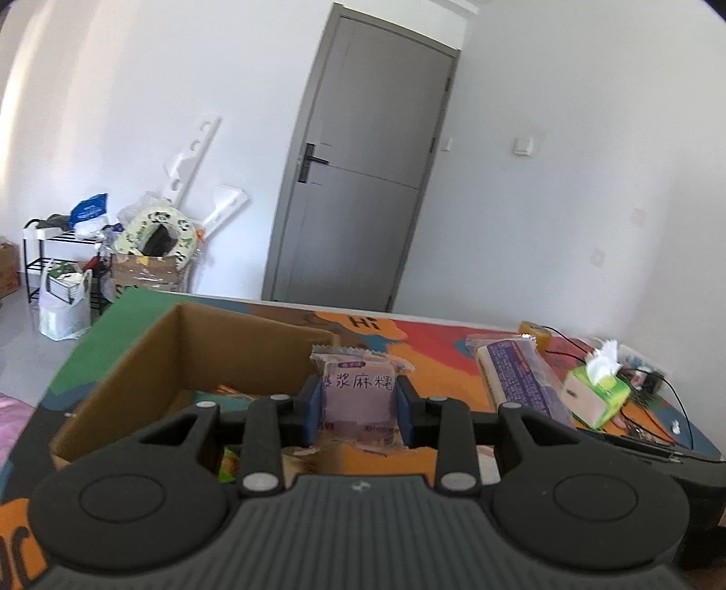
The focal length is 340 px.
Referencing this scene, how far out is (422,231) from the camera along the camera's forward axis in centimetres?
199.9

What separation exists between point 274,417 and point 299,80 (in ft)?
6.43

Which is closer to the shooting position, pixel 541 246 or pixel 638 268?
pixel 638 268

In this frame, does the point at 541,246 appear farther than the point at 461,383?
Yes

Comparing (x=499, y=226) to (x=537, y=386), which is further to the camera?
(x=499, y=226)

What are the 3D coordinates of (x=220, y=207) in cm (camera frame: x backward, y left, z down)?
(-163.9, 74.9, -51.3)

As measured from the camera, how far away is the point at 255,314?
529 millimetres

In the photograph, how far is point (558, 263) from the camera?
1.04 meters

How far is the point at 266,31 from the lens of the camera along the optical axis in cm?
136.8

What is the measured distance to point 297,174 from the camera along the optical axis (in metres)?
1.77

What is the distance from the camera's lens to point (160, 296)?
19.23 inches

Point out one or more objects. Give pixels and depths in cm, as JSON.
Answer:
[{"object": "cardboard box", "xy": [191, 359], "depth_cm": 29.3}, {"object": "pale purple mochi packet", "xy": [359, 395], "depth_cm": 13.8}]

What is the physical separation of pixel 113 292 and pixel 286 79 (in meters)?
1.47

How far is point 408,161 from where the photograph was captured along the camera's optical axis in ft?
6.31

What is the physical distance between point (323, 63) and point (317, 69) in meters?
0.05

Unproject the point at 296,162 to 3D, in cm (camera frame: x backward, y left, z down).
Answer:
(-174.2, 35.9, -78.2)

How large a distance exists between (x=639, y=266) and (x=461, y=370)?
2.329 ft

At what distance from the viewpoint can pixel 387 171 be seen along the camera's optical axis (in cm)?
191.6
